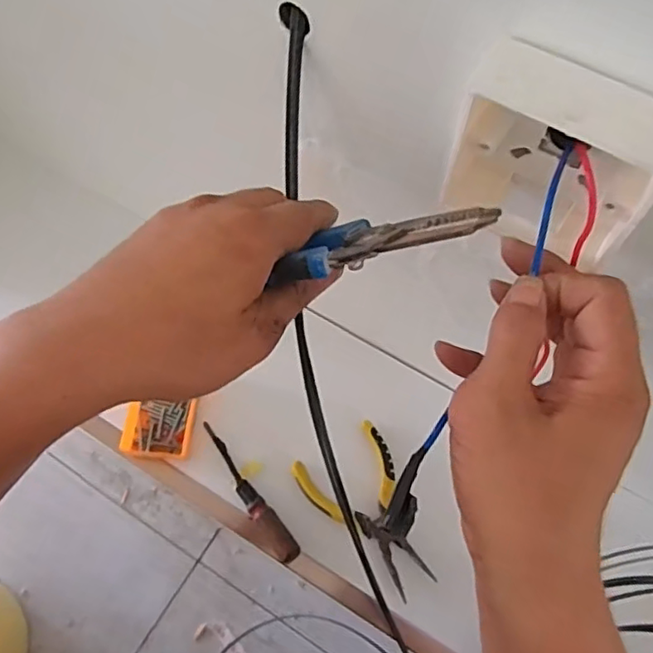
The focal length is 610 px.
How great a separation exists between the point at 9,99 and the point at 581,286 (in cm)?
77.9

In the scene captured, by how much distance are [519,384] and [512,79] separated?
0.403 ft

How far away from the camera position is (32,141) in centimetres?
81.9

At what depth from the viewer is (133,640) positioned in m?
0.693

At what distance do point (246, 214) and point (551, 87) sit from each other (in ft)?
0.444

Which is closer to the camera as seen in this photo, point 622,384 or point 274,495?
point 622,384

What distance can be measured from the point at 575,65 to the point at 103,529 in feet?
2.345

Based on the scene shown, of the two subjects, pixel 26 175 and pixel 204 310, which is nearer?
pixel 204 310

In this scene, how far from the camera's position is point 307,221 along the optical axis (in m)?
0.297

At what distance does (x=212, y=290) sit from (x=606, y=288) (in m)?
0.163

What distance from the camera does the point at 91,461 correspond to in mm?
789

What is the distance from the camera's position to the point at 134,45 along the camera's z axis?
2.567ft

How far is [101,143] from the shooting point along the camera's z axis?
0.861 meters

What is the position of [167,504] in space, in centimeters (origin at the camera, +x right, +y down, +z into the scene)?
(-20.0, 22.4, 76.4)

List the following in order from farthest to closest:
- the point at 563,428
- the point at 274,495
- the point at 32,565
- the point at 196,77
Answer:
the point at 196,77
the point at 32,565
the point at 274,495
the point at 563,428

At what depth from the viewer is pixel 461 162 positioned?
323 millimetres

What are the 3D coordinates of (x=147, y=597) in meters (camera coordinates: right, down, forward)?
(-0.211, 0.318, 0.712)

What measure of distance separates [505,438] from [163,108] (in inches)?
30.19

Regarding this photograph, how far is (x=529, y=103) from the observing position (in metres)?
0.241

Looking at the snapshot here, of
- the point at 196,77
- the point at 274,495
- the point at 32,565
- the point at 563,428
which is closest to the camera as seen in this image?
the point at 563,428

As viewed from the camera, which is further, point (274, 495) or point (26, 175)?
point (26, 175)

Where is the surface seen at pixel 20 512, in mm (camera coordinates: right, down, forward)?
(-387, 235, 766)

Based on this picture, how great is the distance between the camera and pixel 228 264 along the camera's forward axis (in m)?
0.252
